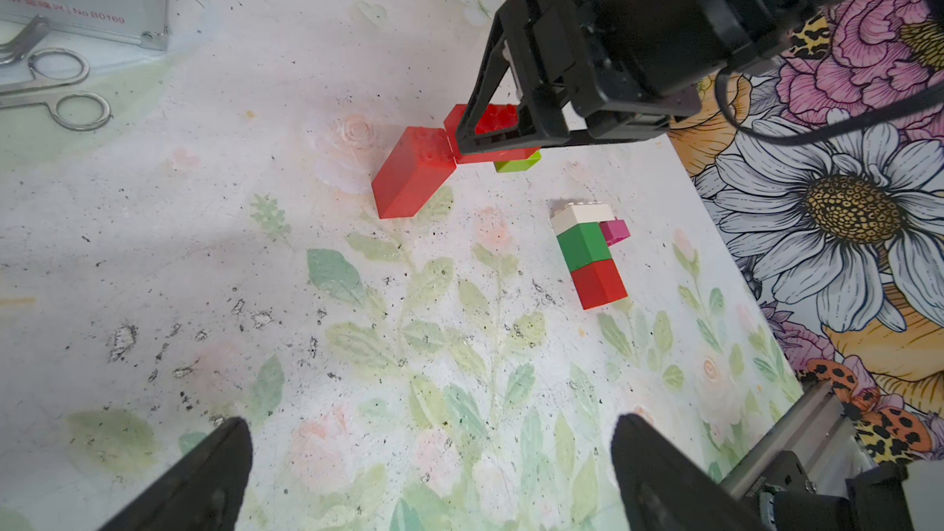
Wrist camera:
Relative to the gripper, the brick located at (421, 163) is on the left.
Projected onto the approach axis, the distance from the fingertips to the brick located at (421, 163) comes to eighteen centimetres.
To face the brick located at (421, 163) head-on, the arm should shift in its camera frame up.
